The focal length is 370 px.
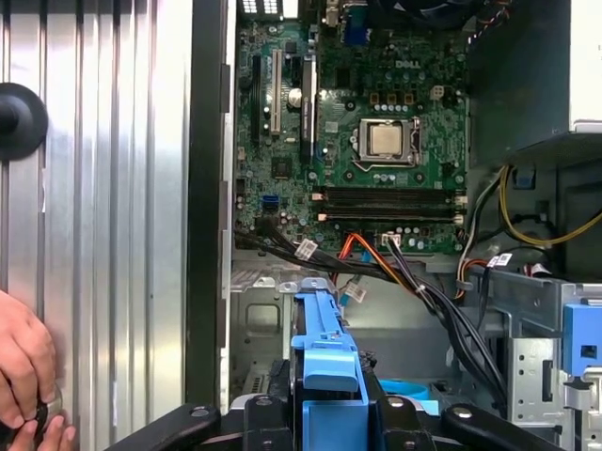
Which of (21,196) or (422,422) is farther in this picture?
(21,196)

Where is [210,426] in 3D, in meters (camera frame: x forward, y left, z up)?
(0.098, 0.024, -0.052)

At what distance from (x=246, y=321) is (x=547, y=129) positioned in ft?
1.070

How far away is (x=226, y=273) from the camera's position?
24.2cm

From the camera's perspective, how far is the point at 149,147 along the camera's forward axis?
1.328 ft

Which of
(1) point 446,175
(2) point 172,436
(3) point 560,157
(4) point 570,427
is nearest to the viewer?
(2) point 172,436

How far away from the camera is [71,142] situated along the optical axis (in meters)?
0.404

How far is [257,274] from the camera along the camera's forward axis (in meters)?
0.335

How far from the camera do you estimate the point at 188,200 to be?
0.764ft

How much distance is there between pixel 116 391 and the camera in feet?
1.331

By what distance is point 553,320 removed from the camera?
0.258 meters

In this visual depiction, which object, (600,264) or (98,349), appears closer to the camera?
(600,264)

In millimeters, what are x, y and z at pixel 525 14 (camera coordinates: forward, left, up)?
(308, -187, 180)

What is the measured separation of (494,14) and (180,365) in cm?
47.6

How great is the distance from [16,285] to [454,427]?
1.519 feet

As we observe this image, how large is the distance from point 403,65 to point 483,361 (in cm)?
30.3

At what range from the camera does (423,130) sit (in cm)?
39.5

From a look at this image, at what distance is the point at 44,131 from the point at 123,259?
16.5 centimetres

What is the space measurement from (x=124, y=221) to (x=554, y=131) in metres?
0.407

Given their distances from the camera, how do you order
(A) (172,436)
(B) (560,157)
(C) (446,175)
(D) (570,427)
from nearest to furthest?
(A) (172,436), (D) (570,427), (B) (560,157), (C) (446,175)

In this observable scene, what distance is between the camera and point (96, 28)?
1.328 feet

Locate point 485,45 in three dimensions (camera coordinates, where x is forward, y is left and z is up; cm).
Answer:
(37.4, -18.7, 18.7)

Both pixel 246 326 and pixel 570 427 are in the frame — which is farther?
pixel 246 326
